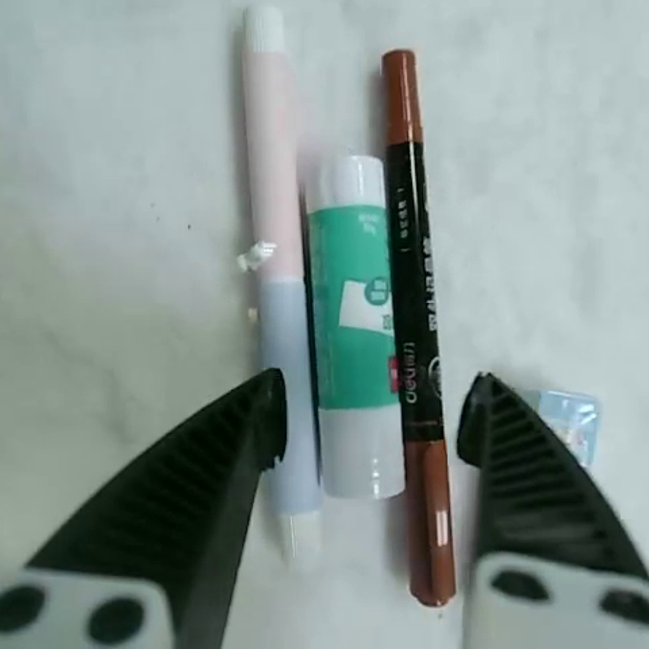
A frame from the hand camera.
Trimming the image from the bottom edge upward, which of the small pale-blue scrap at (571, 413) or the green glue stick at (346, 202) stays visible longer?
the green glue stick

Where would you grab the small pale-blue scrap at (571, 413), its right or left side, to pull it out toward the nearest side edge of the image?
right

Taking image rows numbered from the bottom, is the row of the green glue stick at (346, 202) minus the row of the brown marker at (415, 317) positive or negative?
positive

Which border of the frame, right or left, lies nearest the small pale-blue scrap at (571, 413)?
right

